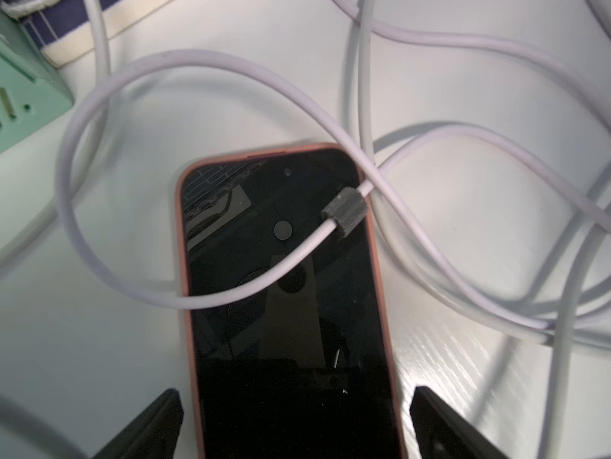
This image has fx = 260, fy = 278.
Which of these two is further from the camera: the point at (590, 36), the point at (473, 391)?
Options: the point at (590, 36) | the point at (473, 391)

the point at (590, 36)

Estimate the camera's range to the point at (73, 283).
Options: 0.188 m | 0.134 m | 0.096 m | 0.068 m

0.096 m

Would the point at (209, 155) be more than 0.08 m from the camera in this shot?
Options: No | Yes

Yes

What distance separates the point at (316, 312) from the point at (473, 391)?
Options: 0.098 m | 0.066 m | 0.143 m

0.066 m

What's the distance to the point at (70, 383) from the camera position?
Options: 0.062 m | 0.090 m

0.090 m

Estimate the camera's range to the point at (245, 368).
Options: 0.089 m | 0.166 m

0.089 m

